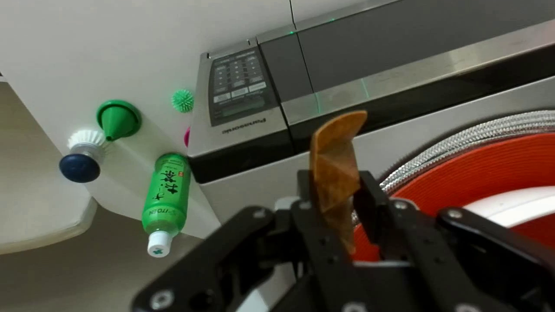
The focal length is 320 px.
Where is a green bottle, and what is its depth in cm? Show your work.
Pixel: (164, 211)
Edge pixels: (145, 200), (187, 210)
Size in the image = sqrt((187 - 145)^2 + (210 - 200)^2) = 43 px
Real size ≈ 6.7 cm
Depth = focal length * real size / size in the image = 320 * 6.7 / 43 = 49.9 cm
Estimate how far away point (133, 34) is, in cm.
47.6
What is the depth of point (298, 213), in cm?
12.3
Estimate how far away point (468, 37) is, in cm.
29.9
